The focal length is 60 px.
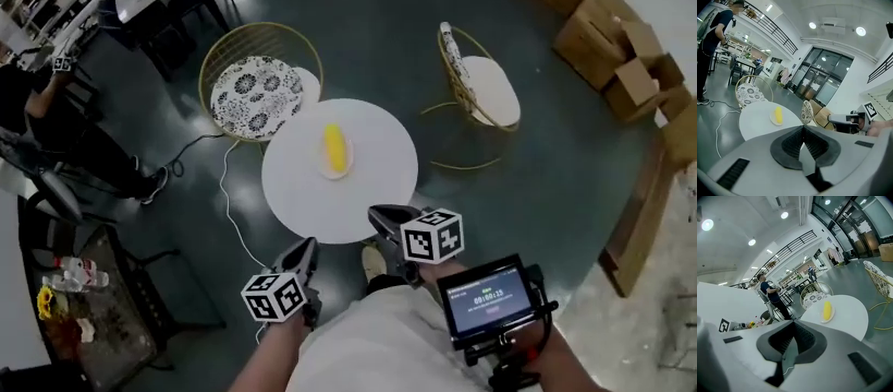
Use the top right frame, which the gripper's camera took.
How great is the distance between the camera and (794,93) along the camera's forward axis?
4.576 m

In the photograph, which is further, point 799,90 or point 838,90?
point 799,90

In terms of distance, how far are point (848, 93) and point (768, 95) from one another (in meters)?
3.969

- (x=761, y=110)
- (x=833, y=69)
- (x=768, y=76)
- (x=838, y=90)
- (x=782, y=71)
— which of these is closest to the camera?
(x=761, y=110)

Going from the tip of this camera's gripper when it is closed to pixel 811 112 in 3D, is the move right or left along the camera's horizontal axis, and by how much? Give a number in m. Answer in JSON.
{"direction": "right", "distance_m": 0.208}

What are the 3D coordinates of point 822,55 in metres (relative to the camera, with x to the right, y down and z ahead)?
(2.137, -3.510, 3.720)

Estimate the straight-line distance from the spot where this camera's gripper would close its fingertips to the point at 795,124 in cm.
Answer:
42.2

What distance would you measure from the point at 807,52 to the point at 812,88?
3.293 metres

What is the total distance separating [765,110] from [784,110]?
0.192m

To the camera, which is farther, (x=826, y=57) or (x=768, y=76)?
(x=768, y=76)

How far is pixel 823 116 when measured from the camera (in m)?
2.186

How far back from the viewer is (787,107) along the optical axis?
2.377 metres

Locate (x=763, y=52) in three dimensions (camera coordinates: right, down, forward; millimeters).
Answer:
(-3293, -4451, 4637)

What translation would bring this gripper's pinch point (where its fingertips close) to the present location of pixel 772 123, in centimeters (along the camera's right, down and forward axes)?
(-18.3, 12.2, 27.0)

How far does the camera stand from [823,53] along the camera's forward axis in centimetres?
365.5

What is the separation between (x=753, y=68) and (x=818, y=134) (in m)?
2.209

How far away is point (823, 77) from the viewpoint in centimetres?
358.5

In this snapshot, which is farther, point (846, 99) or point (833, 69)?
point (833, 69)

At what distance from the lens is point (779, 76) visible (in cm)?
460.6

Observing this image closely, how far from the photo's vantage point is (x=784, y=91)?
3934mm

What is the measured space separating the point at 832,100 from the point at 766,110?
133.48 inches

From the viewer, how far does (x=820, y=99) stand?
11.670 ft

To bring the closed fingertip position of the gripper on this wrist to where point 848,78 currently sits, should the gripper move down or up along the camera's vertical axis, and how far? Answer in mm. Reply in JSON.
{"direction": "up", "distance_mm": 1191}

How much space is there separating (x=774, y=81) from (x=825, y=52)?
16.100 ft

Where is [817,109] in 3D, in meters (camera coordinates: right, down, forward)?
(1.209, 0.634, 2.904)

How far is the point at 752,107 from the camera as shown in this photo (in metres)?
0.386

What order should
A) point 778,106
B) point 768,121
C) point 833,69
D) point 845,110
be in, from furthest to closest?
point 833,69 → point 845,110 → point 778,106 → point 768,121
